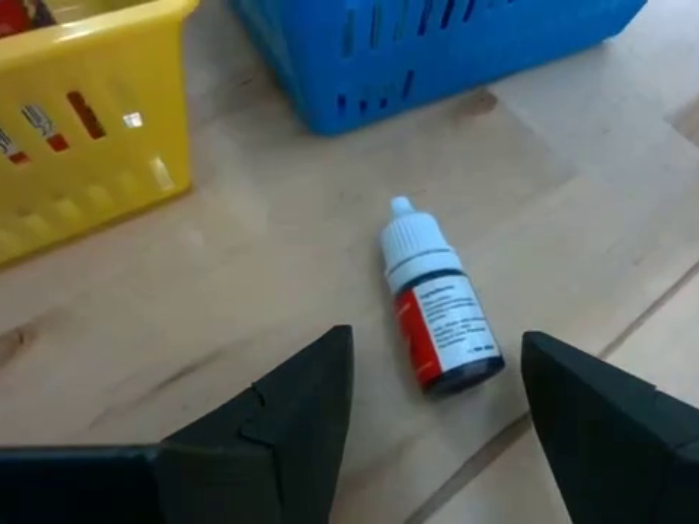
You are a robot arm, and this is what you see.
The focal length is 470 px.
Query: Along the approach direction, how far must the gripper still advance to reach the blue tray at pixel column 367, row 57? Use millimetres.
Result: 27 millimetres.
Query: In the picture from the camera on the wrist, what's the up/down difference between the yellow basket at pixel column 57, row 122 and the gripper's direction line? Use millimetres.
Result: Up 51 millimetres.
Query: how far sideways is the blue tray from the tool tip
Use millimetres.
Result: Left 17 millimetres.
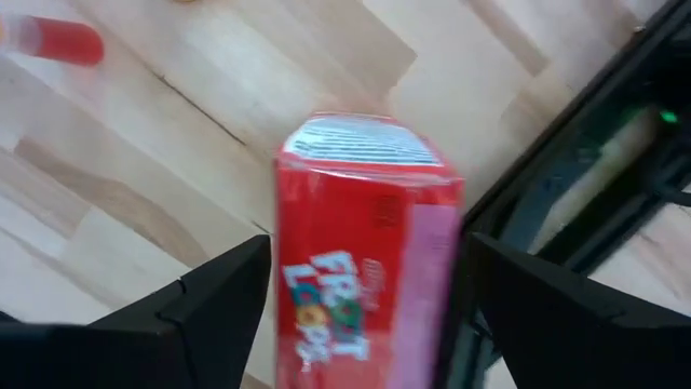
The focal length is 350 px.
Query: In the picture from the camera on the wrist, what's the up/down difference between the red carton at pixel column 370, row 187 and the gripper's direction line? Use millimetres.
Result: Up 31 millimetres.
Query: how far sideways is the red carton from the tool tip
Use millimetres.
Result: Left 5 millimetres.
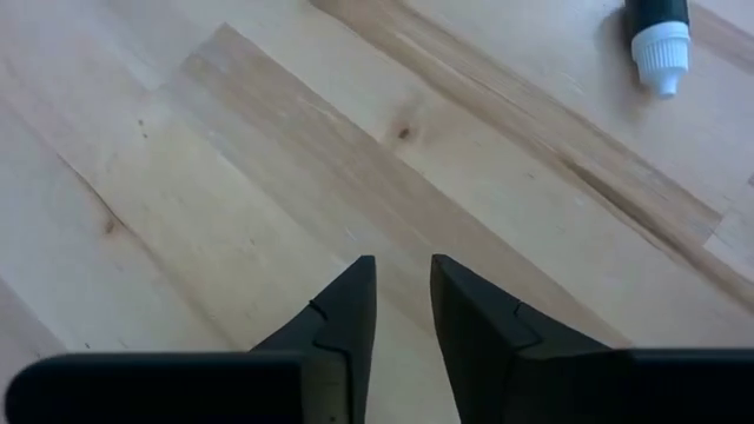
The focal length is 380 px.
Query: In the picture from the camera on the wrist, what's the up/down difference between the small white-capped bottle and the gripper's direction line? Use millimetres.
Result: Up 63 millimetres.
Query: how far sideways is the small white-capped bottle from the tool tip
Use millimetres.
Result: Right 91 millimetres.
